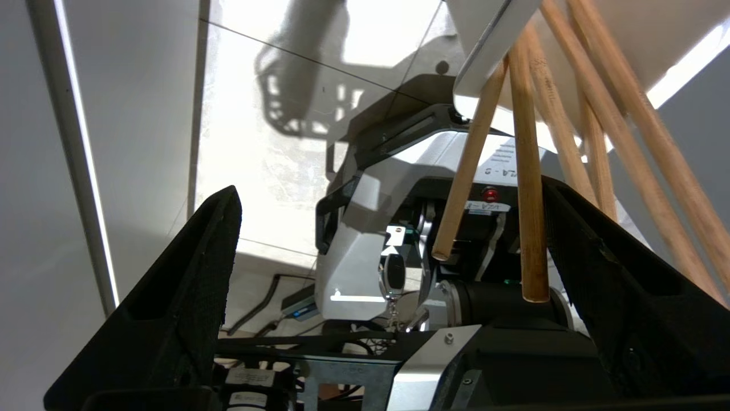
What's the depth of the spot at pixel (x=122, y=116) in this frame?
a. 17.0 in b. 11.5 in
a.
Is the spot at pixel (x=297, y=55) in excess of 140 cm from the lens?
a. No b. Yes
a.
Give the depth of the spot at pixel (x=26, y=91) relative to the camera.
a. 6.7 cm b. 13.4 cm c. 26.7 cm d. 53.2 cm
c.
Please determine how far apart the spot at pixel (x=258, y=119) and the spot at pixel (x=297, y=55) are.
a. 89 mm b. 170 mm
b.
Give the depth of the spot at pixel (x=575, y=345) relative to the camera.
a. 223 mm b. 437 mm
b.
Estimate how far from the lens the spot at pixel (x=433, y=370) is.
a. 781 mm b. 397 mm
b.
